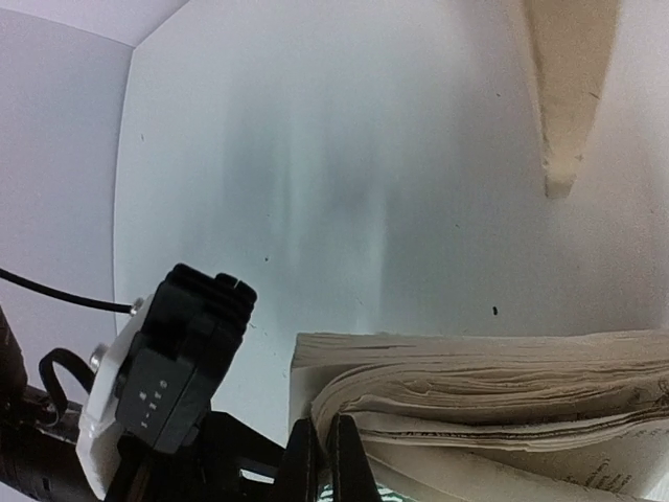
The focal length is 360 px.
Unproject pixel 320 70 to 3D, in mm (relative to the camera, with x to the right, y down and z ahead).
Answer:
(-6, -150, 272)

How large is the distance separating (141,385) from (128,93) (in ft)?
1.933

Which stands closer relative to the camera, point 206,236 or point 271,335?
point 271,335

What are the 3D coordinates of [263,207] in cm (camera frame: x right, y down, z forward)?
(-5.4, -3.8, 30.3)

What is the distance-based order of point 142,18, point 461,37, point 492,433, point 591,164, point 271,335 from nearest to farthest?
1. point 492,433
2. point 591,164
3. point 461,37
4. point 271,335
5. point 142,18

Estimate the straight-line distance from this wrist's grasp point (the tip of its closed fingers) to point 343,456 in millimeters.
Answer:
22

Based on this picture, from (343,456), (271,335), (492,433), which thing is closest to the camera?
(343,456)

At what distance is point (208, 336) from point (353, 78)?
23.9 centimetres

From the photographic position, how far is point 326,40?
269mm

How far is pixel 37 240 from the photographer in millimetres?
392

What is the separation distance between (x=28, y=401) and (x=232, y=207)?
0.801 feet

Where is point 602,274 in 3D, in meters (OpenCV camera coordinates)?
(0.154, 0.013, 0.161)

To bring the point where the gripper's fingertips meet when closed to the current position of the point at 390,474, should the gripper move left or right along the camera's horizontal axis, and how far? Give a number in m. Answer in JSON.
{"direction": "right", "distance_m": 0.021}

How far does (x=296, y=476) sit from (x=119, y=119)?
2.009 ft

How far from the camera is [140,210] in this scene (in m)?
0.440

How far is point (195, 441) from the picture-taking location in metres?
0.122

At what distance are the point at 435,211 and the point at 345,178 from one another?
0.238ft

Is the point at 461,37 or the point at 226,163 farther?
the point at 226,163

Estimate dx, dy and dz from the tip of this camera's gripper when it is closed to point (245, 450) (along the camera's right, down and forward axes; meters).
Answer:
(-0.032, 0.028, 0.034)

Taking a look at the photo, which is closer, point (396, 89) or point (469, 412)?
point (469, 412)

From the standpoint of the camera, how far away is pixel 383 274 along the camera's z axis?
0.241 meters

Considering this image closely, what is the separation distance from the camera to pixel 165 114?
41.2 cm

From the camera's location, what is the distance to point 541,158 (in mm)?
181

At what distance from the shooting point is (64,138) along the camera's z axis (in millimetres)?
423

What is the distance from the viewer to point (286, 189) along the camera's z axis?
0.949ft

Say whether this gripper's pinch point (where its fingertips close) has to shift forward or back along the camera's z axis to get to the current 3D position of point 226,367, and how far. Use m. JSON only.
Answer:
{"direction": "back", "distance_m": 0.018}

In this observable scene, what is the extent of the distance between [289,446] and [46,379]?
133 millimetres
